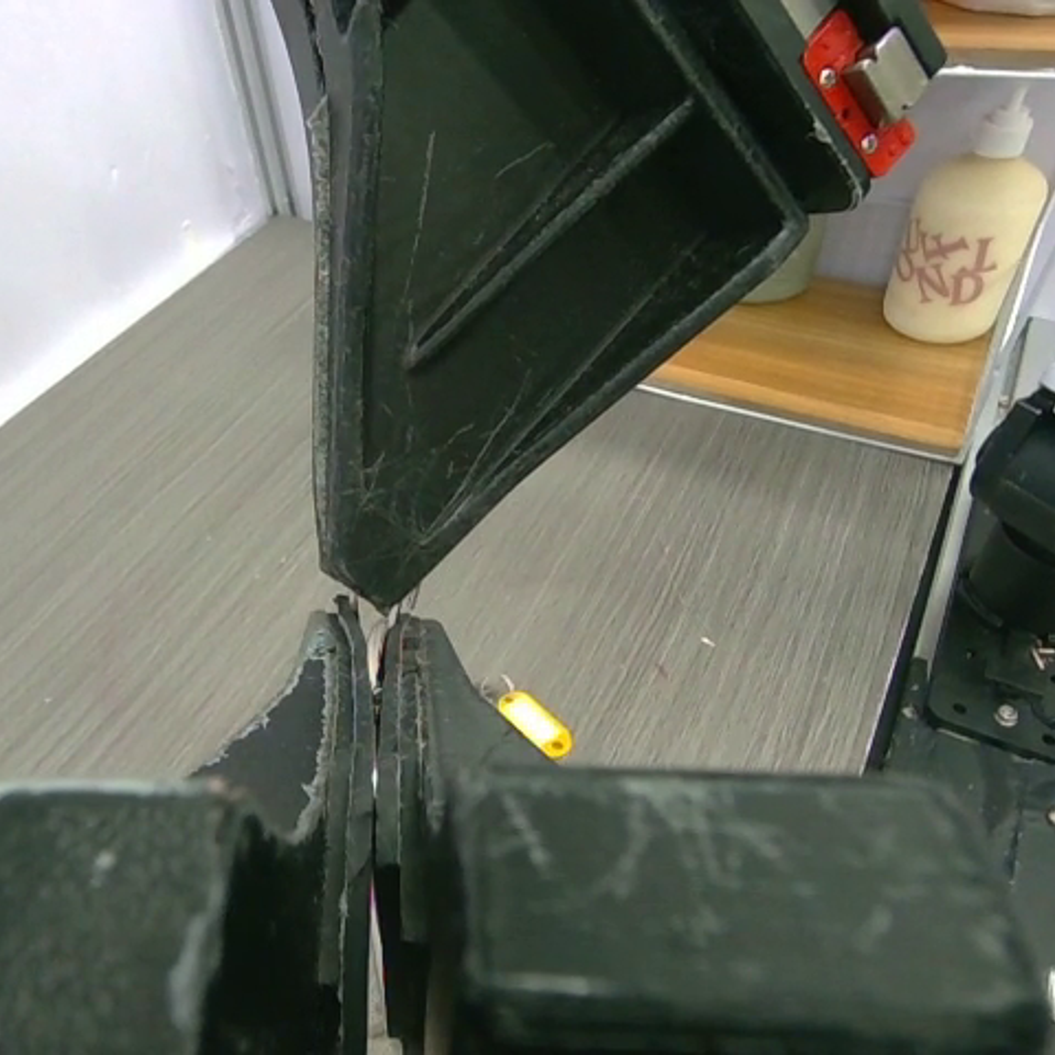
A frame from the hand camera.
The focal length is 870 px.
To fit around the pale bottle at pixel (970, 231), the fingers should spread 8 cm.
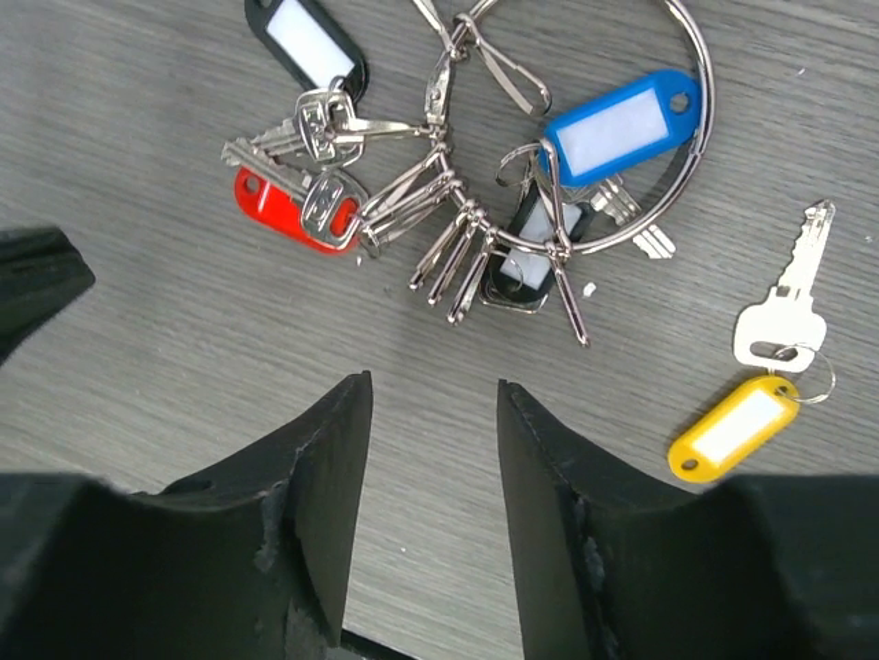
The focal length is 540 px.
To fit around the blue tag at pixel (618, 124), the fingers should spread 2 cm.
